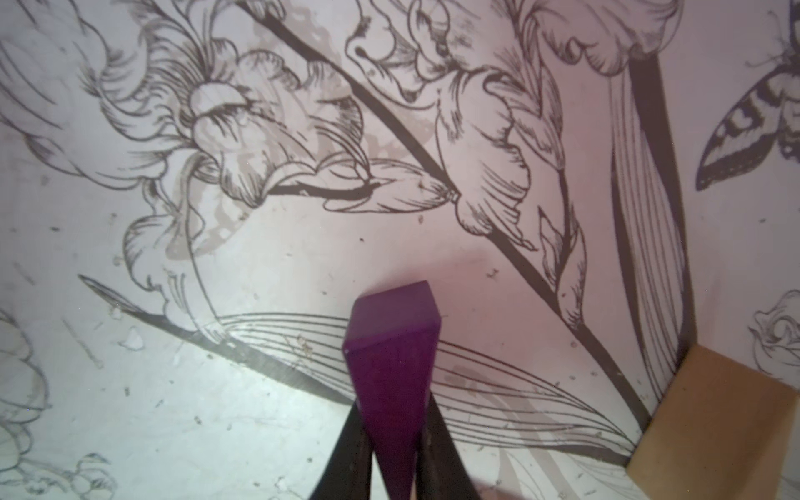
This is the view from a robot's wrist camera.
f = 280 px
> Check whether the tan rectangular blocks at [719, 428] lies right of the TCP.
yes
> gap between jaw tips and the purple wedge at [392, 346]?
about 1.5 inches
